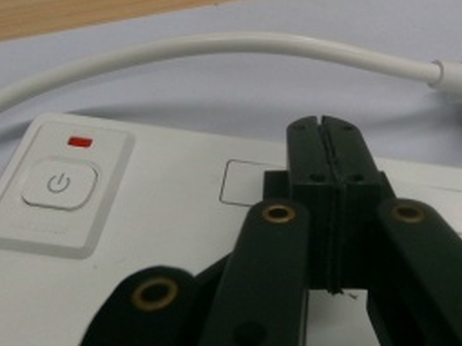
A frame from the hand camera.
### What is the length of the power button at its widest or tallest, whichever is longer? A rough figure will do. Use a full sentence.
Lengthwise, the power button comes in at around 2 cm.

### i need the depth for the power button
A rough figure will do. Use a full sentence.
The power button has a depth from the camera of 11 cm.

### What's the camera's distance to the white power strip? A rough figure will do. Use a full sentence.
In camera coordinates, the white power strip has a depth of 11 cm.

